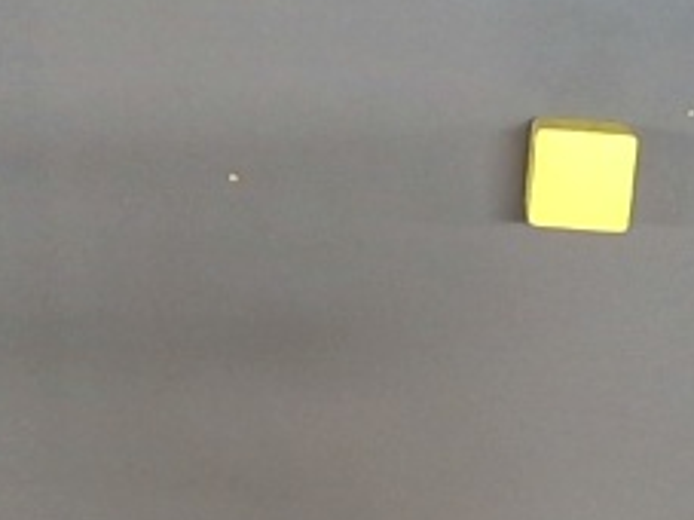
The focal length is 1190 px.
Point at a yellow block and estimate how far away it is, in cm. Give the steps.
Pixel: (579, 157)
Opposite edges: (577, 227), (585, 120)
Size in pixels = √((585 − 577)² + (227 − 120)²) = 107 px
Physical size ≈ 5.3 cm
Distance = focal length × physical size / size in pixels = 1190 × 5.3 / 107 = 58.9 cm
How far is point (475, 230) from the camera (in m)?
0.647
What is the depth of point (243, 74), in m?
0.644
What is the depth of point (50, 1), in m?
0.650
